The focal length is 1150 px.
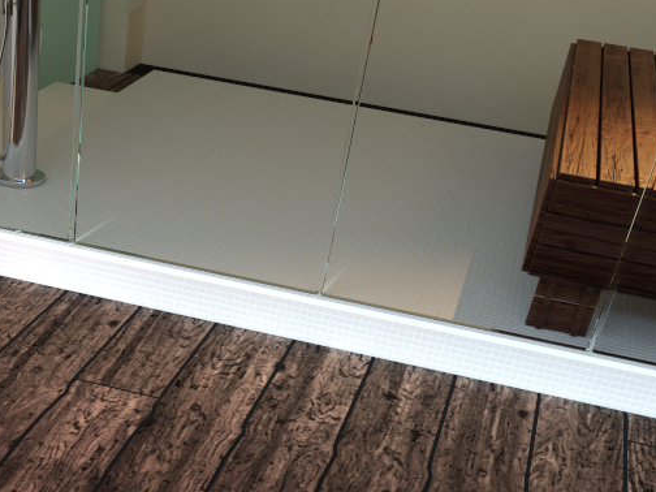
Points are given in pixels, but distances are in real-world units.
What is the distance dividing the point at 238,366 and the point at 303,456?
1.34 ft

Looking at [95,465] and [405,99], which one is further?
[405,99]

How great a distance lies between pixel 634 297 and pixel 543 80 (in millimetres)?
567

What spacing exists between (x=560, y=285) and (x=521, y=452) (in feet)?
1.41

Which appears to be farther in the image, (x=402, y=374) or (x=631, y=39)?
(x=402, y=374)

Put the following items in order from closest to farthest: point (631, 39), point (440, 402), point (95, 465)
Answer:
1. point (95, 465)
2. point (631, 39)
3. point (440, 402)

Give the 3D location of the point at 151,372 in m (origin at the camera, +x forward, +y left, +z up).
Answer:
(2.73, 0.42, -0.30)

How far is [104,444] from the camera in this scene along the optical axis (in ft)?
7.93

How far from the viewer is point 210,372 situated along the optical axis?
2.78 meters

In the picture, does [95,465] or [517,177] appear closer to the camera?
[95,465]

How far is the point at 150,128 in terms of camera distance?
9.45ft

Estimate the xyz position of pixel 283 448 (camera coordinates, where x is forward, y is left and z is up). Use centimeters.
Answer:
(251, 10, -44)

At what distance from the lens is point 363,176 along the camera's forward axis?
2.82 meters

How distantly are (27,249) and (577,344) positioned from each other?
4.73 feet

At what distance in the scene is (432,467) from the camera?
2.53 m

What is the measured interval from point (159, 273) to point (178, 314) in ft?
0.41

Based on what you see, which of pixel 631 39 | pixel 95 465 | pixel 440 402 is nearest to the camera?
pixel 95 465

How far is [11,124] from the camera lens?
295cm

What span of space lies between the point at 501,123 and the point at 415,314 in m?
0.53

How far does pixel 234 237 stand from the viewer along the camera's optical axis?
9.69 ft

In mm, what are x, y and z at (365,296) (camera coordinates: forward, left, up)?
(2947, -93, -128)

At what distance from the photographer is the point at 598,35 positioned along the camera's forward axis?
259 centimetres

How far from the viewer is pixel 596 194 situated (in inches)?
107
